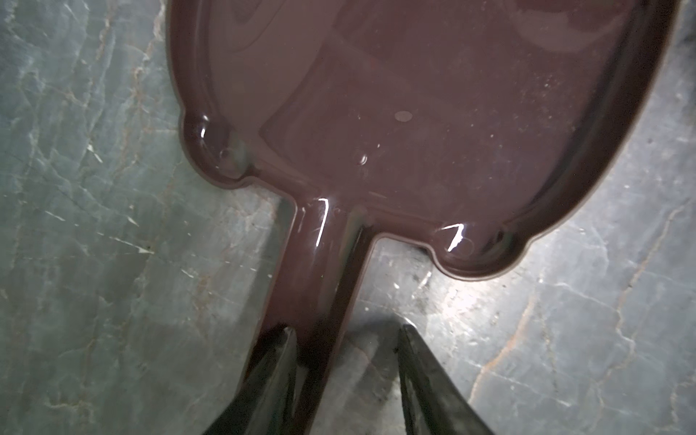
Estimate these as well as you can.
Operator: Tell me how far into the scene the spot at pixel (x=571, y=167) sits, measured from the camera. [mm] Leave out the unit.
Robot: 92
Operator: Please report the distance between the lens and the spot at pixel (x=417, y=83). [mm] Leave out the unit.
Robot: 92
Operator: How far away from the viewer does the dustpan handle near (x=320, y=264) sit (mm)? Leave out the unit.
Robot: 94
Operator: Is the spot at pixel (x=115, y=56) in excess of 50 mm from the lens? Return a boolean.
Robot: true
